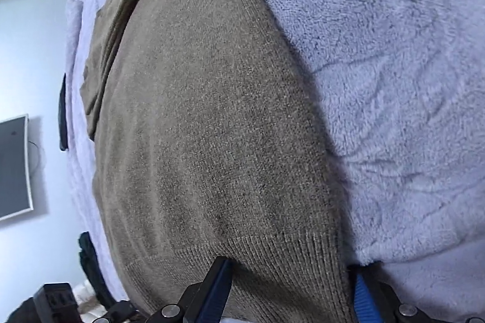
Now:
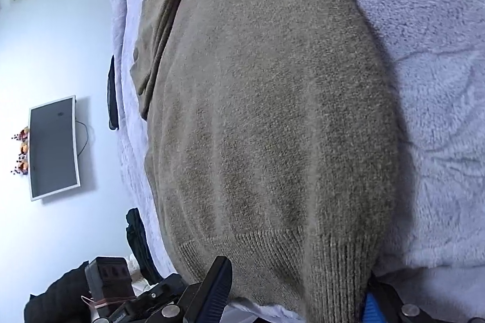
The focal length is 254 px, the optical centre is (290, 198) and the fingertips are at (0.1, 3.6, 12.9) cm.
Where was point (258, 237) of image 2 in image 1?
[195, 252]
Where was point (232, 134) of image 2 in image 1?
[166, 152]
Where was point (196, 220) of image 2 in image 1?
[139, 238]
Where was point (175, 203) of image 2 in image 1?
[119, 223]
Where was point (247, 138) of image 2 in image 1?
[179, 156]
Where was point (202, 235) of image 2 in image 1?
[145, 253]
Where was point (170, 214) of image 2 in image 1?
[115, 234]
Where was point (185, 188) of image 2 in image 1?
[126, 208]
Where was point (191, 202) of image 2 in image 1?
[133, 221]
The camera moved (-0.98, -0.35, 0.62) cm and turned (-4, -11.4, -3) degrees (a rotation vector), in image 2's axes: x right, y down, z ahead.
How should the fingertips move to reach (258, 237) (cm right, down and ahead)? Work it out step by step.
In image 1: (195, 252)
Lens distortion: too large to triangulate
Depth ≈ 13.1 cm
Right of the camera = (x - centre x) × depth / focal length = (258 - 290) × 13.1 / 254 = -1.7 cm
Down from the camera = (y - centre y) × depth / focal length = (237 - 198) × 13.1 / 254 = 2.0 cm
Offset = (right, down, depth) - fingertips = (-1.7, 2.0, 13.1) - (0.1, 3.6, 12.9) = (-1.8, -1.6, 0.2) cm
Between the fingers? maybe
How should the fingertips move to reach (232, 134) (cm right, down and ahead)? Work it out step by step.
In image 1: (166, 152)
Lens distortion: too large to triangulate
Depth ≈ 12.8 cm
Right of the camera ≈ -3.1 cm
Down from the camera ≈ -3.4 cm
Offset = (right, down, depth) - fingertips = (-3.1, -3.4, 12.8) - (0.1, 3.6, 12.9) = (-3.2, -7.0, -0.1) cm
Between the fingers? no
